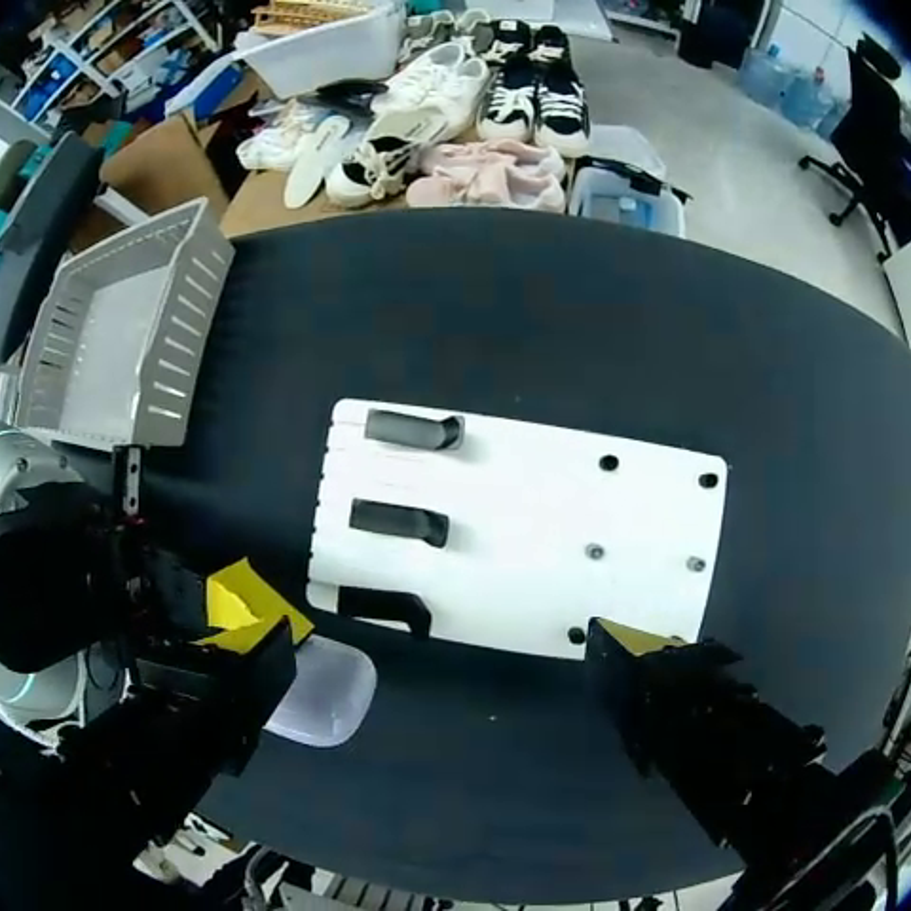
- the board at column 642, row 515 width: 15.8cm
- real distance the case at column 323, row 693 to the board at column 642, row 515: 23.1cm
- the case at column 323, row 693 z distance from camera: 10.5cm
